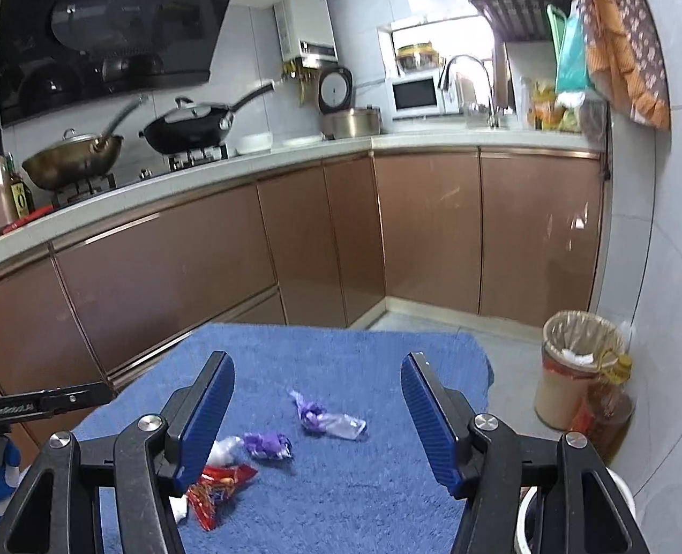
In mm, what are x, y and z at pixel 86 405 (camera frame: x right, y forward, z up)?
(-199, 188, -104)

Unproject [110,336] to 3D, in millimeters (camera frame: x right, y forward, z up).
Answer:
(-514, 597, -136)

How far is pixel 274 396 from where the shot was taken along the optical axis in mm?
472

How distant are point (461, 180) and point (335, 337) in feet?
2.652

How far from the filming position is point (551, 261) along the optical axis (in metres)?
0.992

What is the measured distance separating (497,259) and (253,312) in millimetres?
875

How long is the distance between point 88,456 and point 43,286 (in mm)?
665

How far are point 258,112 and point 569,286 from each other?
5.135ft

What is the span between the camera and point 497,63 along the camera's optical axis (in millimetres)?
1203

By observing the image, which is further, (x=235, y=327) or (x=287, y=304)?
(x=287, y=304)

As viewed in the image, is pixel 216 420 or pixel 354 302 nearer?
pixel 216 420

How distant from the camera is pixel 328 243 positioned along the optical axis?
45.18 inches

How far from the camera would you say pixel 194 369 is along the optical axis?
547 mm

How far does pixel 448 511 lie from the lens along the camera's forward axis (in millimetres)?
263

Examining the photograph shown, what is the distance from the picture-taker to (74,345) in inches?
20.71

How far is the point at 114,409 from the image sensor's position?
0.442m

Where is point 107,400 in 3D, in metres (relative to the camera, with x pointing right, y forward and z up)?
(-0.192, 0.209, -0.104)

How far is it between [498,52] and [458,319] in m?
1.278

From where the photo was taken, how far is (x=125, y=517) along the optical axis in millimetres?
41

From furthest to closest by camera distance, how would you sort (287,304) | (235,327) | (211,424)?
(287,304) > (235,327) > (211,424)

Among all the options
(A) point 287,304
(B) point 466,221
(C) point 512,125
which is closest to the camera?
(A) point 287,304

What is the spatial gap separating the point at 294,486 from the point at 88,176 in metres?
0.901

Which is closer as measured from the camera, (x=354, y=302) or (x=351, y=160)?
(x=351, y=160)
